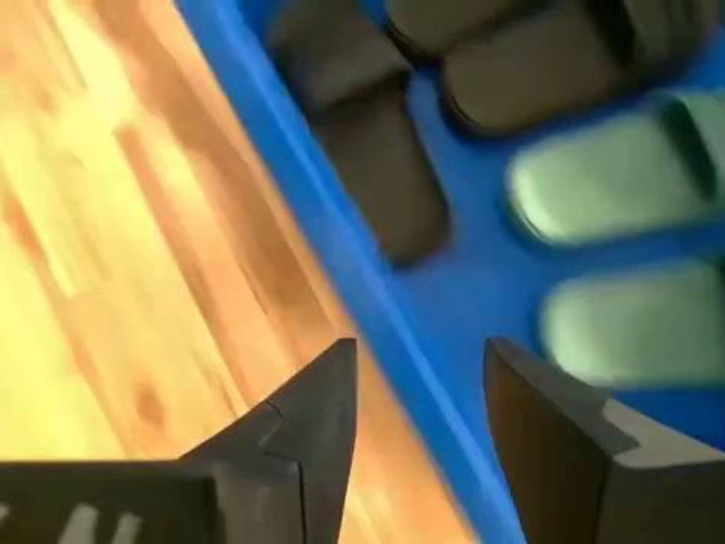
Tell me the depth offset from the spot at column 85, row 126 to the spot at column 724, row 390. around -0.065 meters
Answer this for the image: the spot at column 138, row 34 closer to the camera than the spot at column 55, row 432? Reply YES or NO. NO
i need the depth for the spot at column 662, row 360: around 0.372 meters
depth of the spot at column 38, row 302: around 0.399 meters
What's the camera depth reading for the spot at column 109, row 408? around 0.387 meters
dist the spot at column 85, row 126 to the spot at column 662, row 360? around 0.519 meters
